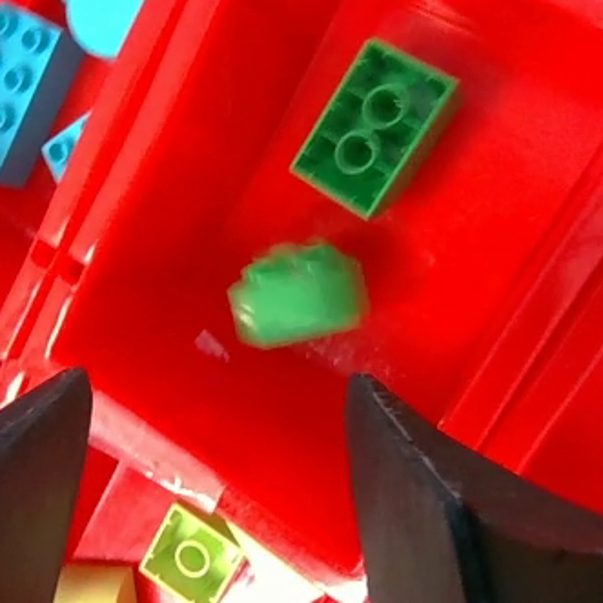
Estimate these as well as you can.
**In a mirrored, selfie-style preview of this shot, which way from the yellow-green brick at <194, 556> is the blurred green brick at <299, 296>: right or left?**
Left.

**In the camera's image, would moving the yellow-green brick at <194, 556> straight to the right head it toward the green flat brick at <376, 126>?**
Yes.

